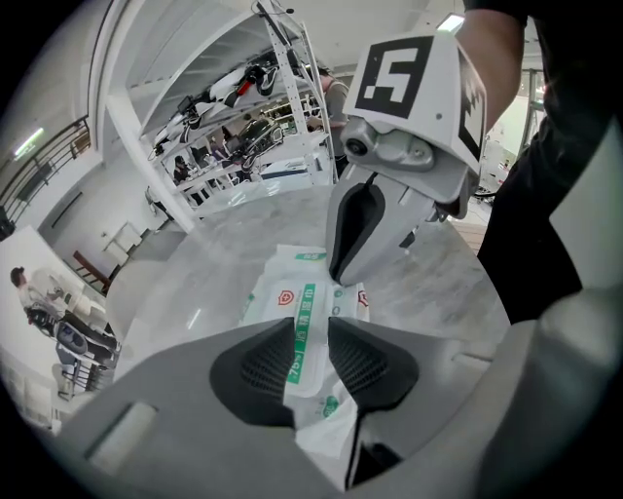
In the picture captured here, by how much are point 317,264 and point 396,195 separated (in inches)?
4.14

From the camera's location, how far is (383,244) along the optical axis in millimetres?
100

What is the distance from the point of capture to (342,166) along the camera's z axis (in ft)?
4.597

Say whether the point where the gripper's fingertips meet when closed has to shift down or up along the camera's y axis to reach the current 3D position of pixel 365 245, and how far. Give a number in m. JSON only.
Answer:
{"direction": "up", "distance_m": 0.054}

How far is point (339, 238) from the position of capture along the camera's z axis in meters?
0.135

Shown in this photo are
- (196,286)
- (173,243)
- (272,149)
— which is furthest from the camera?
(173,243)

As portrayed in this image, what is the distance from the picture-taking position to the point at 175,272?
0.280 meters

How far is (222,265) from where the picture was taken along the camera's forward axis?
0.833 ft

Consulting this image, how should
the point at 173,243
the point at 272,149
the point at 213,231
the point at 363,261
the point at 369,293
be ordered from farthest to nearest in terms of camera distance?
the point at 173,243, the point at 272,149, the point at 213,231, the point at 369,293, the point at 363,261

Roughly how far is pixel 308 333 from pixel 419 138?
16.8 centimetres

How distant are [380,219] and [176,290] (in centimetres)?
37.6

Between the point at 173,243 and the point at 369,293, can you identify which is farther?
the point at 173,243

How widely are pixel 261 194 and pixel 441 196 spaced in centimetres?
168.1

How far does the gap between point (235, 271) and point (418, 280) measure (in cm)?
27.5

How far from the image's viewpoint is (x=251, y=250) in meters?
0.261

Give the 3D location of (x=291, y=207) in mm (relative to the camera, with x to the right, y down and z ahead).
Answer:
(-44, -91, 330)

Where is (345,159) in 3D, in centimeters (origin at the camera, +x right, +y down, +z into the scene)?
(35.2, -88.8, 134.8)

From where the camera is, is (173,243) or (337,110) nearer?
(337,110)

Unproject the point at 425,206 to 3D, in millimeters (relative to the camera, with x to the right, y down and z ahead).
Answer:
(74, -26, 78)

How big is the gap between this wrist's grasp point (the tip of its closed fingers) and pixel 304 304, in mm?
28

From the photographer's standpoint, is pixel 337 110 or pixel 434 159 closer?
pixel 434 159

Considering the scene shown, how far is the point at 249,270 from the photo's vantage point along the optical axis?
230mm

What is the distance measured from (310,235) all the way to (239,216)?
0.740 ft

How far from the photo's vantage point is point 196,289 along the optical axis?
228 millimetres

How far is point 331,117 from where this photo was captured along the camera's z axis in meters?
1.036

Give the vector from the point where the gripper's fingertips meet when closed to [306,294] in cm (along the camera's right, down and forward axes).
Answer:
(-1.2, -0.5, 3.1)

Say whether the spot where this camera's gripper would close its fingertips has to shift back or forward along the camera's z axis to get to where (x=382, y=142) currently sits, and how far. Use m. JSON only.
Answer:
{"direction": "back", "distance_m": 0.026}
